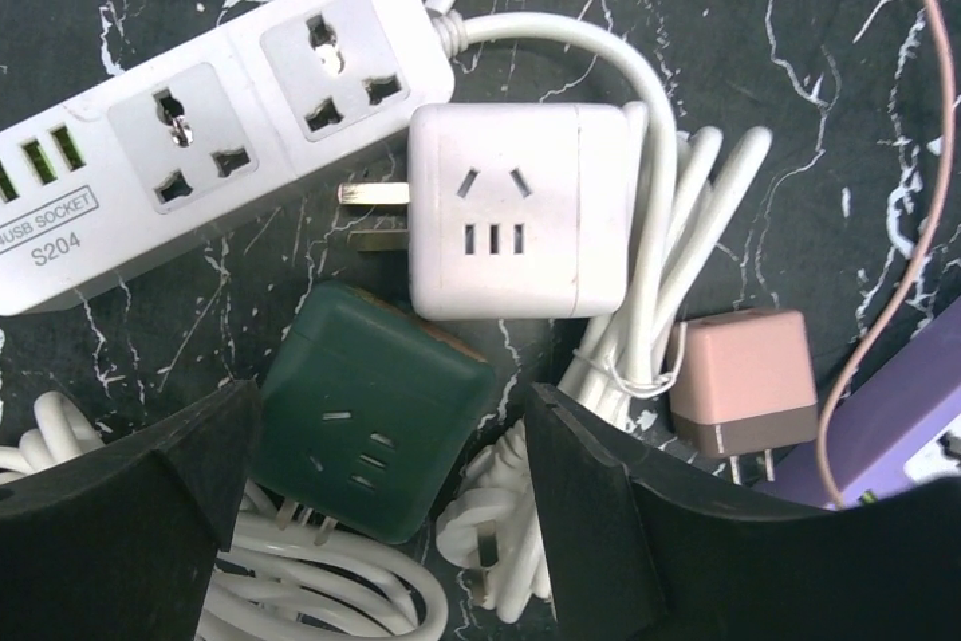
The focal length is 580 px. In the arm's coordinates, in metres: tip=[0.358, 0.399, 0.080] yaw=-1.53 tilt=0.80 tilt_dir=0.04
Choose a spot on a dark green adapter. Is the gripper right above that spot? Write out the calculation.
Dark green adapter: at (379, 389)
Going straight down, the gripper lands at: (387, 394)
Error right in the picture ≈ -0.002 m
Error up in the picture ≈ 0.001 m
Picture right, in the arm's axes = (cos(yaw), sin(yaw)) = (cos(-1.53), sin(-1.53)) = (0.041, -0.999)
Picture up, in the arm's axes = (-sin(yaw), cos(yaw)) = (0.999, 0.041)
Move = error right × picture right + error up × picture up = -0.002 × (0.041, -0.999) + 0.001 × (0.999, 0.041) = (0.001, 0.002) m
New position = tip + move = (0.358, 0.399) + (0.001, 0.002) = (0.359, 0.401) m
Distance to move = √(0.001² + 0.002²) = 0.002 m
Lined up (within 0.02 m)? 0.002 < 0.02, so yes
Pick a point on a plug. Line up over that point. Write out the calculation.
Plug: at (741, 394)
Going straight down, the gripper lands at: (387, 394)
Error right in the picture ≈ 0.115 m
Error up in the picture ≈ -0.009 m
Picture right, in the arm's axes = (cos(yaw), sin(yaw)) = (cos(-1.53), sin(-1.53)) = (0.041, -0.999)
Picture up, in the arm's axes = (-sin(yaw), cos(yaw)) = (0.999, 0.041)
Move = error right × picture right + error up × picture up = 0.115 × (0.041, -0.999) + (-0.009) × (0.999, 0.041) = (-0.004, -0.115) m
New position = tip + move = (0.358, 0.399) + (-0.004, -0.115) = (0.354, 0.284) m
Distance to move = √((-0.004)² + (-0.115)²) = 0.115 m
Lined up before moving (within 0.02 m)? 0.115 ≥ 0.02, so no
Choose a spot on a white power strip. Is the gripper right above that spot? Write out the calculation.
White power strip: at (122, 177)
Going straight down, the gripper lands at: (387, 394)
Error right in the picture ≈ -0.079 m
Error up in the picture ≈ 0.061 m
Picture right, in the arm's axes = (cos(yaw), sin(yaw)) = (cos(-1.53), sin(-1.53)) = (0.041, -0.999)
Picture up, in the arm's axes = (-sin(yaw), cos(yaw)) = (0.999, 0.041)
Move = error right × picture right + error up × picture up = -0.079 × (0.041, -0.999) + 0.061 × (0.999, 0.041) = (0.058, 0.081) m
New position = tip + move = (0.358, 0.399) + (0.058, 0.081) = (0.416, 0.480) m
Distance to move = √(0.058² + 0.081²) = 0.100 m
Lined up (within 0.02 m)? 0.100 ≥ 0.02, so no
